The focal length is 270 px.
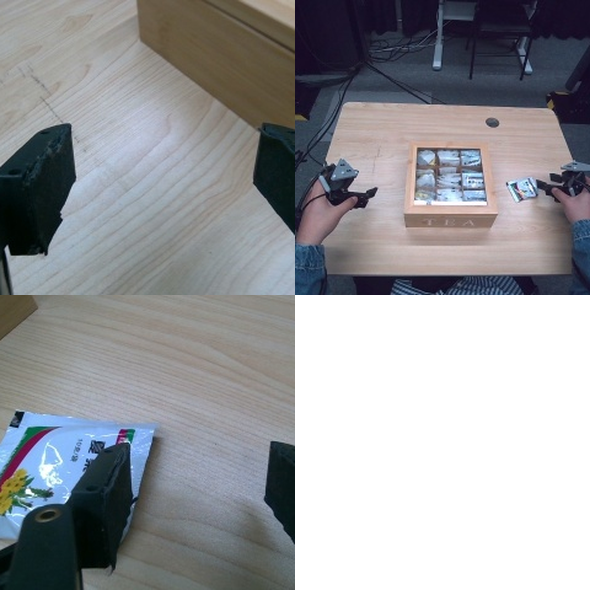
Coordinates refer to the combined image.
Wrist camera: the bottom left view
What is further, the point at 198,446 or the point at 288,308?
the point at 288,308

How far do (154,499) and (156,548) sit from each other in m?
0.021

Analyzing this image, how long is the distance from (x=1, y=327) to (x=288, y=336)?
197 mm

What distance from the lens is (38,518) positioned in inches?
2.62

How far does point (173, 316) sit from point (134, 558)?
162mm

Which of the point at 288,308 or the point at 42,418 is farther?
the point at 288,308

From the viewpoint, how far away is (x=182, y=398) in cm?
15.1

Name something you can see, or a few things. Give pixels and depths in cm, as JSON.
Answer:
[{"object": "sachet", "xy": [46, 473], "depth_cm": 12.5}]

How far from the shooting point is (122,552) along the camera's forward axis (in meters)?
0.113

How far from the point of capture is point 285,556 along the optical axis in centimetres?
10.1

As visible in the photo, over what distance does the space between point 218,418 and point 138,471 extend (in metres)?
0.053

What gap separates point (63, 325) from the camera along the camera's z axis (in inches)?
7.98

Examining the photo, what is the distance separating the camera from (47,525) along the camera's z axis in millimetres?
63

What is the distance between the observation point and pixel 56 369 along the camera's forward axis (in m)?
0.178

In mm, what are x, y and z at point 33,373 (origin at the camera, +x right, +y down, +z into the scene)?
(-72, -44, 179)

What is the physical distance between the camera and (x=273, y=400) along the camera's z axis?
141 millimetres

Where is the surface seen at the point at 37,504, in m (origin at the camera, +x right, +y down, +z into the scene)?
(-0.046, 0.026, 0.118)

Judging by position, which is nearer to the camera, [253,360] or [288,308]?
[253,360]
